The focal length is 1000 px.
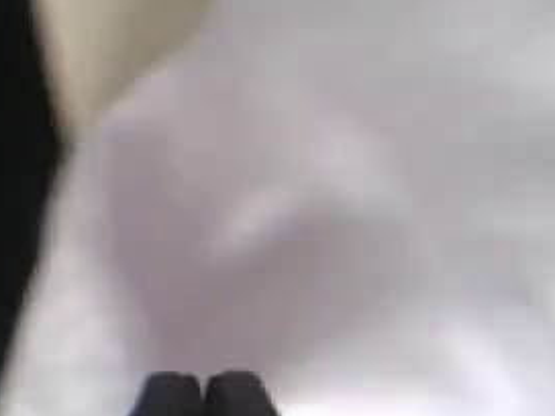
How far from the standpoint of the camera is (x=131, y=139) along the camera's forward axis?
0.522 feet

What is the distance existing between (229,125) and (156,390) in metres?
0.053

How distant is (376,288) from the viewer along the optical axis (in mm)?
144

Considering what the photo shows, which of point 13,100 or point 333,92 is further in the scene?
point 13,100

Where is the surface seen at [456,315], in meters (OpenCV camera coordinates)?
(0.024, 0.014, 0.139)

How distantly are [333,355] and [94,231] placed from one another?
4.4cm

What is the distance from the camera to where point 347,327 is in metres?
0.147

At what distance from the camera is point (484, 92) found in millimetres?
134

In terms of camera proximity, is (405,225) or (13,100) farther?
(13,100)

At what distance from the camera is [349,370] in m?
0.147

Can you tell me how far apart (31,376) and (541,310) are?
8.1 centimetres

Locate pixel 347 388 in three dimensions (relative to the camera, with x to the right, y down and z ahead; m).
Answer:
(0.010, 0.026, 0.148)

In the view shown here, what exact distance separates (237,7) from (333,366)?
5.5 centimetres

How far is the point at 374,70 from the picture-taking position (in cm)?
14.1

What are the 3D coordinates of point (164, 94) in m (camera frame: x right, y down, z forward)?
(-0.018, -0.018, 0.156)

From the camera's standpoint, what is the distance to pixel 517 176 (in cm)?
13.3

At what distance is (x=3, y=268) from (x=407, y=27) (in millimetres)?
254

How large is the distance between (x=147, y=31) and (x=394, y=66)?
43 millimetres

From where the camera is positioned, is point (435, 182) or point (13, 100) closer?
point (435, 182)

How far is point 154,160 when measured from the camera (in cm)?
15.8

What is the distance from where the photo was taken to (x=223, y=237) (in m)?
0.155
